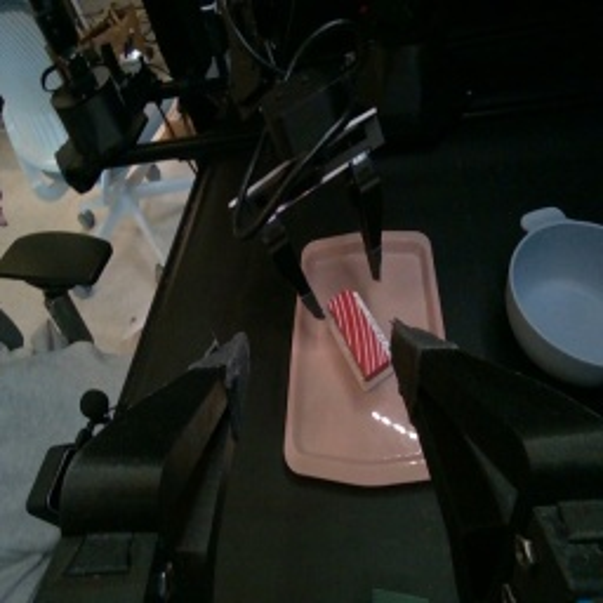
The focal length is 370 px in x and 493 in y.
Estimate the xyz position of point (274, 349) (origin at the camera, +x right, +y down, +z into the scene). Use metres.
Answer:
(-0.030, 0.033, 0.409)

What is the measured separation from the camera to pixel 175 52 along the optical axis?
714 millimetres

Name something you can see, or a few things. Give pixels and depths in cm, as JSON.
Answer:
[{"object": "chair", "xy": [62, 262], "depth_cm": 67.5}]

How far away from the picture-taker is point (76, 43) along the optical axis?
1.933ft

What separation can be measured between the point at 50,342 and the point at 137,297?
0.543 metres

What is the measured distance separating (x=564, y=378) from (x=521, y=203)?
19.8 centimetres

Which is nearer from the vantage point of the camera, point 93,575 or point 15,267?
point 93,575

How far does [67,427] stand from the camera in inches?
20.09

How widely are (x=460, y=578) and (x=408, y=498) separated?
21.7 centimetres

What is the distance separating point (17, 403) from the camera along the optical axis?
0.527 m

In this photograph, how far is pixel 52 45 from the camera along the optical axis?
1.851 ft

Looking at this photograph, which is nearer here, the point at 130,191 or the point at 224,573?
the point at 224,573

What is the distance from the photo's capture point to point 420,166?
1.683ft

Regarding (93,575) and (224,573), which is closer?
(93,575)

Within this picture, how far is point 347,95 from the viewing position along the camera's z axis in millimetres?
299

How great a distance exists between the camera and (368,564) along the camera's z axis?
289 millimetres

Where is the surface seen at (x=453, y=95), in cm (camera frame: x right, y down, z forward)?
(22.3, -23.6, 54.0)

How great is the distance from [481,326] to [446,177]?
187 millimetres
